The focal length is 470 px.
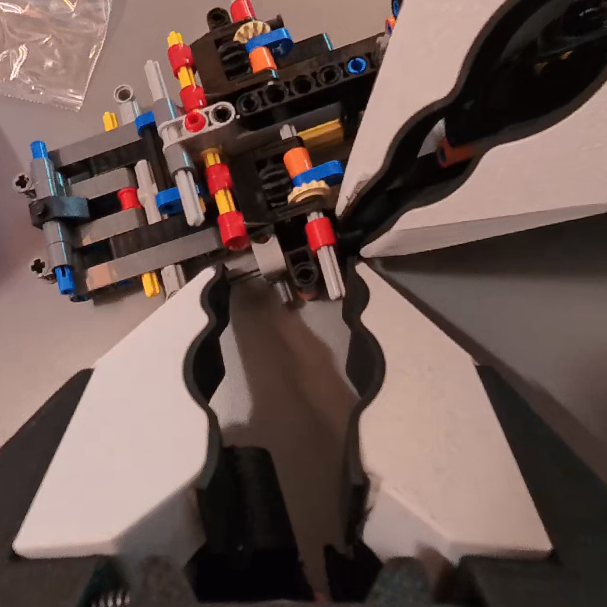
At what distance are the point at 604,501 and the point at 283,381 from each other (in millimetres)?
95

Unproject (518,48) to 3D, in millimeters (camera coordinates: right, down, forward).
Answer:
(57, -68, 130)

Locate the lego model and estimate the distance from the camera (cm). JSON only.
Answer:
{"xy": [204, 158], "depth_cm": 14.5}

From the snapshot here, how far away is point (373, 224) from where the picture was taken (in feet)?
0.465

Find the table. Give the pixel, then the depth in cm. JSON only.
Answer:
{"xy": [573, 363], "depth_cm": 14.1}

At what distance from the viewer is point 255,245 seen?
0.466ft

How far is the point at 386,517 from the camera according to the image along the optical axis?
0.068 metres

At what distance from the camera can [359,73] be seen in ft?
0.460

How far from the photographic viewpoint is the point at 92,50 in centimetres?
19.0

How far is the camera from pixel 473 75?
0.102 m

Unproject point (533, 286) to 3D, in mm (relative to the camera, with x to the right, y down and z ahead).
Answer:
(71, -5, 148)

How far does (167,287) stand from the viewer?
0.152 m

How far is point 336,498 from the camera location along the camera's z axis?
0.452 ft
